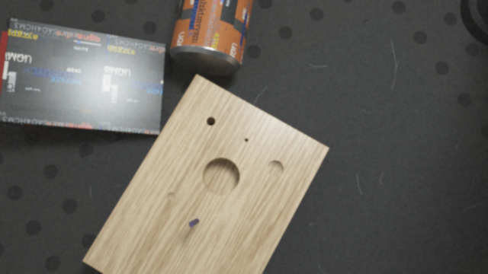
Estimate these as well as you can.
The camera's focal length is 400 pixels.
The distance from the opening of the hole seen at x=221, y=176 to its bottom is 2 centimetres.
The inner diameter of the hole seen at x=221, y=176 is 4 centimetres.
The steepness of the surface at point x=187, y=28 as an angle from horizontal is 29 degrees.
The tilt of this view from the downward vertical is 9 degrees.
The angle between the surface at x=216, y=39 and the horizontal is 18 degrees.
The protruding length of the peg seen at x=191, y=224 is 5 centimetres.
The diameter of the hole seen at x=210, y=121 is 1 centimetre.
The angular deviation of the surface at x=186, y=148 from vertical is 90 degrees.
